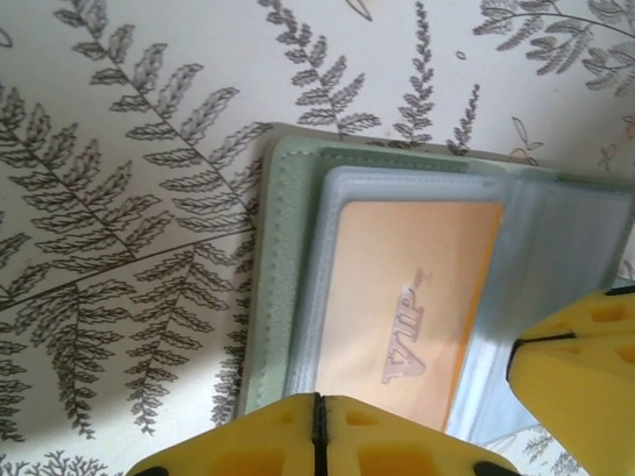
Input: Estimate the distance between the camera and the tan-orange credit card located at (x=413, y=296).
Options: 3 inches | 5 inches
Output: 5 inches
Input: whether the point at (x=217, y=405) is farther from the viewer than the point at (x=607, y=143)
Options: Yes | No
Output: No
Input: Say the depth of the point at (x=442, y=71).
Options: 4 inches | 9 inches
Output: 4 inches
